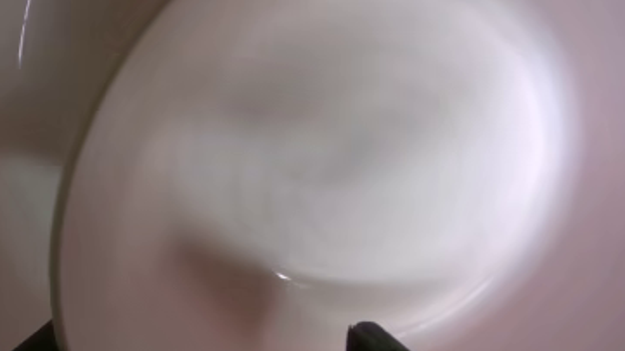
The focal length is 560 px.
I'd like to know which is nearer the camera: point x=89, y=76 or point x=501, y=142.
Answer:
Going with point x=89, y=76.
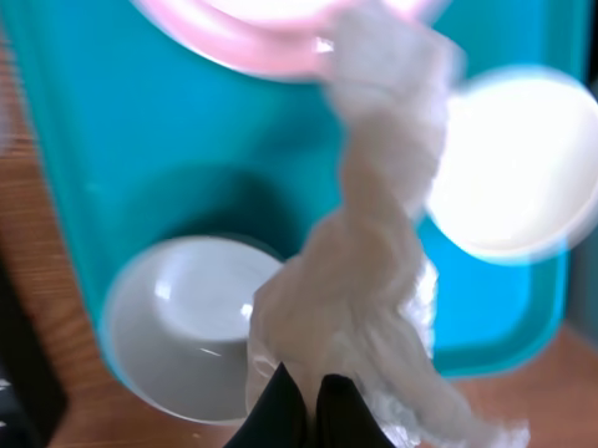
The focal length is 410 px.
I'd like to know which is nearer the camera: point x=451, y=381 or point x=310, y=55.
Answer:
Going with point x=310, y=55.
